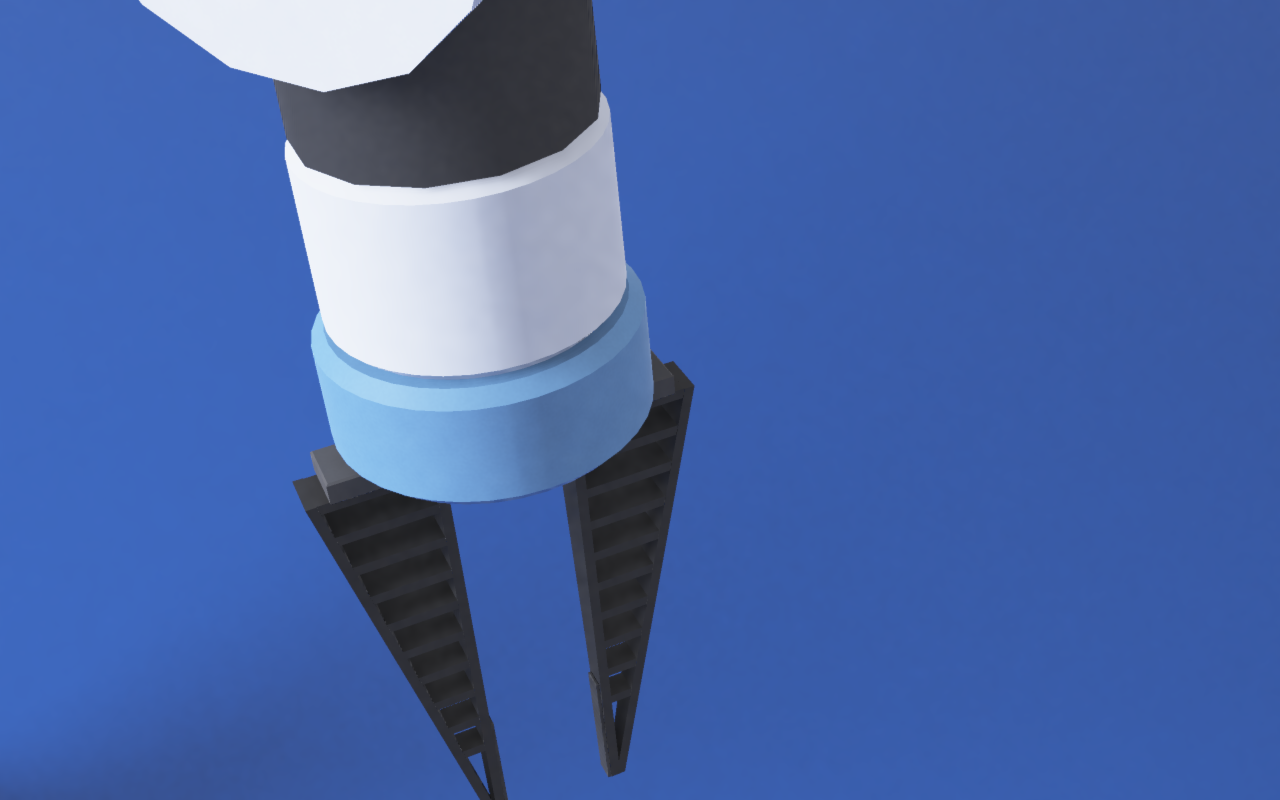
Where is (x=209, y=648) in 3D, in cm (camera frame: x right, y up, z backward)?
(-22.4, -13.0, -86.1)

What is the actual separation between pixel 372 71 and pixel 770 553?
0.681 meters

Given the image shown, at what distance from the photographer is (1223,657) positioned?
907 millimetres

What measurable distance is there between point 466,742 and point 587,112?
0.186 m

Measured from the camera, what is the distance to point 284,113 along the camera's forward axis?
0.331m

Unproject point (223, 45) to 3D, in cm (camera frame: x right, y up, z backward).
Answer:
(-7.5, 6.4, -29.7)

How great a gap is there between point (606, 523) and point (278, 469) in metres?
0.589

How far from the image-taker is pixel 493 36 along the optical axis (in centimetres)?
30.3

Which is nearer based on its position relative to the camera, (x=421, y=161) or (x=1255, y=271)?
(x=421, y=161)

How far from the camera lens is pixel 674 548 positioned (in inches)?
37.00

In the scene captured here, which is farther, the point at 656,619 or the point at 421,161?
the point at 656,619

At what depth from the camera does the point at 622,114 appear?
1291 millimetres

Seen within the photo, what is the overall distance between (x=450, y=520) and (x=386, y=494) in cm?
1.6

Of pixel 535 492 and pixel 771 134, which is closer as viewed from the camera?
pixel 535 492

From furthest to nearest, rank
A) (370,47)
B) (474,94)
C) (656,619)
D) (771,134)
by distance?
(771,134), (656,619), (474,94), (370,47)

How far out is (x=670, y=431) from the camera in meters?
0.405

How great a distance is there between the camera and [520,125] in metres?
0.316

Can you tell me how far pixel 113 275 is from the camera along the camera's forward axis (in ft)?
3.582

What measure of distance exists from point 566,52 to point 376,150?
41mm

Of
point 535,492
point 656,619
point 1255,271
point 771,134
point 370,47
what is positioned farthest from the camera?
point 771,134

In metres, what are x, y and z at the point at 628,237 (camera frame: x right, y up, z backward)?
(-0.008, 0.115, -1.167)

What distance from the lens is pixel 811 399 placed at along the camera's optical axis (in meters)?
1.047

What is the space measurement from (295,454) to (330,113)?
26.92 inches
